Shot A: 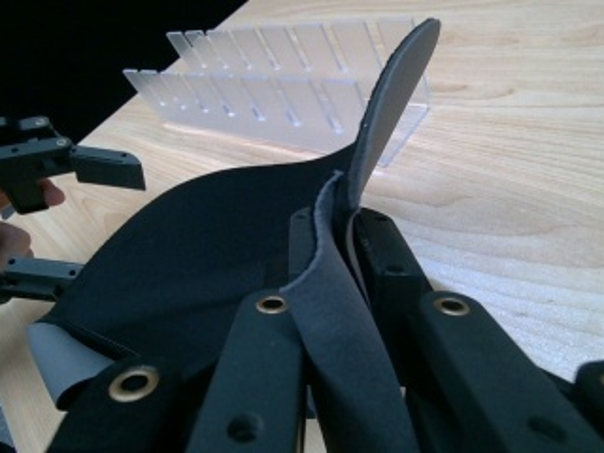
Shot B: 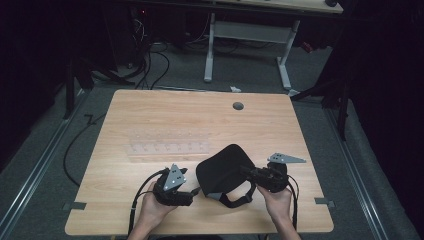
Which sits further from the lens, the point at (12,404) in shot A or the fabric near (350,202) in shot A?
The point at (12,404) in shot A
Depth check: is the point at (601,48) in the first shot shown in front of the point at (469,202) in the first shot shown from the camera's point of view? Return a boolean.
False
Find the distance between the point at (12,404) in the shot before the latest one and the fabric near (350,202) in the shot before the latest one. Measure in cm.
29.7 centimeters
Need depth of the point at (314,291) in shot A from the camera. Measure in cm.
6.9 centimeters
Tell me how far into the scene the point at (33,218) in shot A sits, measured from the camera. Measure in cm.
43.6 centimeters
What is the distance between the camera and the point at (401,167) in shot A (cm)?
27.1 centimeters
